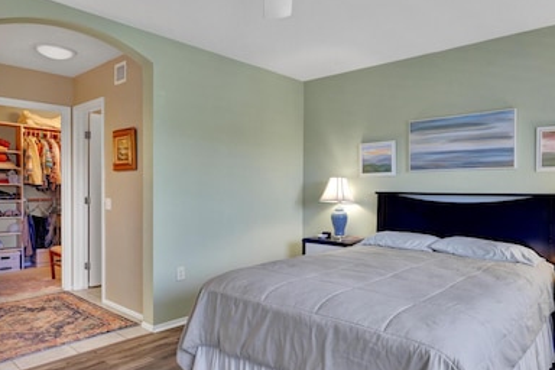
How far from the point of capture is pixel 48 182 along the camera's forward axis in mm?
6649

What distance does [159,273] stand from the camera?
11.5ft

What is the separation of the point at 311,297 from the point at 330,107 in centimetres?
303

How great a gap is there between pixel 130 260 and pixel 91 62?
2050 millimetres

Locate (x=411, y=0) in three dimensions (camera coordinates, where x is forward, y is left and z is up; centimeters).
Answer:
(263, -92, 125)

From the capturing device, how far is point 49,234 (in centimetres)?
673

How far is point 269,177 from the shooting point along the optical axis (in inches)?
174

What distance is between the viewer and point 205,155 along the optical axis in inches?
151

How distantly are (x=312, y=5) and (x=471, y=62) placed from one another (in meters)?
1.56

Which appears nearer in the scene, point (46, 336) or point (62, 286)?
point (46, 336)

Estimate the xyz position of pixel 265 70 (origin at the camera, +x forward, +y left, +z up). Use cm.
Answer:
(436, 9, 123)

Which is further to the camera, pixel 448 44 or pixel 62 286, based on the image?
pixel 62 286

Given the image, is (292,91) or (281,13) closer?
(281,13)

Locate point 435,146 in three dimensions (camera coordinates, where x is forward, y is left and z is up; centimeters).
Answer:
(354, -149, 36)

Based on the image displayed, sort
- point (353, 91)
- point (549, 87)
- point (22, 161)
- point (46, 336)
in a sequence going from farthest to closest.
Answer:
point (22, 161), point (353, 91), point (46, 336), point (549, 87)

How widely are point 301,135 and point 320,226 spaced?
1.12 m

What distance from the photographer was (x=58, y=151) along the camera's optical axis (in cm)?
668

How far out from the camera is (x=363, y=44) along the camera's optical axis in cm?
348

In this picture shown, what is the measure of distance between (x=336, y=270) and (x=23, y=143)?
19.1ft

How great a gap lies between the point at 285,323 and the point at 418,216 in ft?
7.11

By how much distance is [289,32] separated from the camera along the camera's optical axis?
130 inches

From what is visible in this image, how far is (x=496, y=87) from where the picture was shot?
3.16 metres

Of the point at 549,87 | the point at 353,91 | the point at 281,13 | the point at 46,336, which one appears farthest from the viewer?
the point at 353,91
